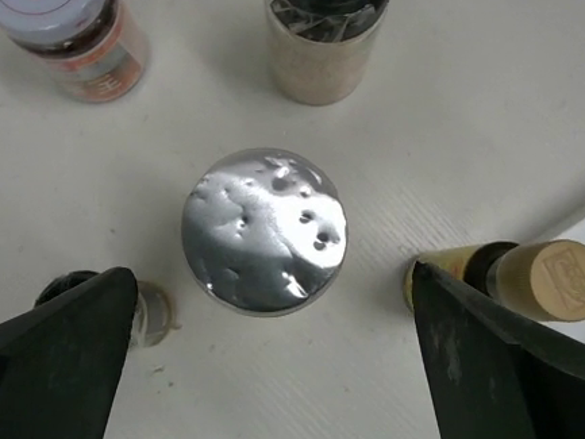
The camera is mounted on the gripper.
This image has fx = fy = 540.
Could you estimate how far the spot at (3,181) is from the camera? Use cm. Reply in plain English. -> Seen from the camera, the spot at (3,181) lies at a depth of 33 centimeters.
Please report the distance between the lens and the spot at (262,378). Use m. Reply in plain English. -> In camera coordinates, the spot at (262,378) has a depth of 0.32 meters.
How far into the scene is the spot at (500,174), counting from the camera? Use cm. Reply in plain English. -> From the viewpoint of this photo, the spot at (500,174) is 34 centimeters away.
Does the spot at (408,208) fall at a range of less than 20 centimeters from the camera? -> no
